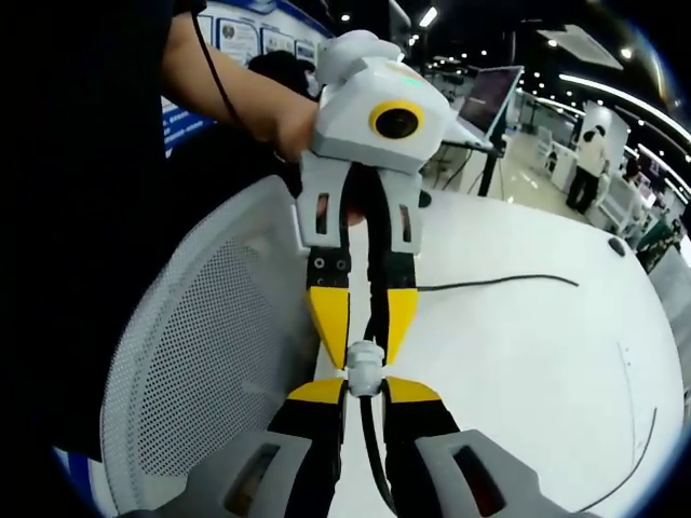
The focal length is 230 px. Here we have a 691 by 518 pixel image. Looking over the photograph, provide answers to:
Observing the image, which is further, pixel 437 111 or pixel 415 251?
pixel 415 251

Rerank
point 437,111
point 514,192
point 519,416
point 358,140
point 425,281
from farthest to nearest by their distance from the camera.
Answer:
point 514,192
point 425,281
point 519,416
point 358,140
point 437,111

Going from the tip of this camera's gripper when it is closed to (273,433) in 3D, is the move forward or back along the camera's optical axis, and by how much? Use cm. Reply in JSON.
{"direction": "back", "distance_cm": 7.4}

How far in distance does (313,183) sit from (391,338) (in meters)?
0.101

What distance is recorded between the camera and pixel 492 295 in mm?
307

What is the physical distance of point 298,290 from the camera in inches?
11.69

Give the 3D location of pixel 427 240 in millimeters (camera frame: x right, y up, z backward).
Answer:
(131, 50, -397)

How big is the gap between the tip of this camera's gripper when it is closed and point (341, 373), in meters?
0.127

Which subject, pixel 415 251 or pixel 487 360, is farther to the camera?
pixel 487 360

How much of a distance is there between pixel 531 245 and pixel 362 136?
1.576 feet

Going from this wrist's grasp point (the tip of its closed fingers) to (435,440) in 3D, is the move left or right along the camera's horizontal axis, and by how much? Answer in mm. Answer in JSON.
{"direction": "right", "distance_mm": 19}

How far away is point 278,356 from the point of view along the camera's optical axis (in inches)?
9.64

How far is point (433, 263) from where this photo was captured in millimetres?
356

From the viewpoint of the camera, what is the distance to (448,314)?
0.948ft

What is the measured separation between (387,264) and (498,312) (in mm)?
255

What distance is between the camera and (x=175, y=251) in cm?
16.6

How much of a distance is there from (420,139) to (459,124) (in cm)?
68.2

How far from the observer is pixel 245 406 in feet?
0.625

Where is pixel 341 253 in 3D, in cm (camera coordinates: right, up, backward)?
(-0.7, 0.8, -12.5)

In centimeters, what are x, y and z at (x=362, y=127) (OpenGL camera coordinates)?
(0.4, 7.2, -10.2)

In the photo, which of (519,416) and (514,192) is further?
(514,192)

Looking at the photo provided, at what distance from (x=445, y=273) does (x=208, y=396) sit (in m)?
0.352

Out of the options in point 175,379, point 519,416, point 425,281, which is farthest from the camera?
point 425,281

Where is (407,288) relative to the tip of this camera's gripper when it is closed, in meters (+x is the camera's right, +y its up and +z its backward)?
(0.028, 0.049, -0.009)

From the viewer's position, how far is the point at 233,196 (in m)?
0.226

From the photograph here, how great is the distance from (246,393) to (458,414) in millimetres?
231

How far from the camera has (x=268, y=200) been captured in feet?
0.850
